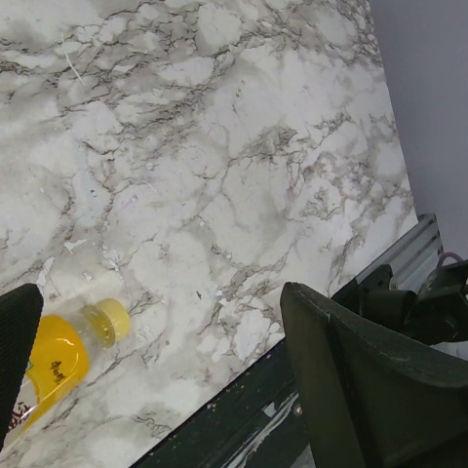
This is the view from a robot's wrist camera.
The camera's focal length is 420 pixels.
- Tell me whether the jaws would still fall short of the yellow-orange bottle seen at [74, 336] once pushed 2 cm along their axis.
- yes
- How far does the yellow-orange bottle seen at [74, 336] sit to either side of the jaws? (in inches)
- left by 2.2 in
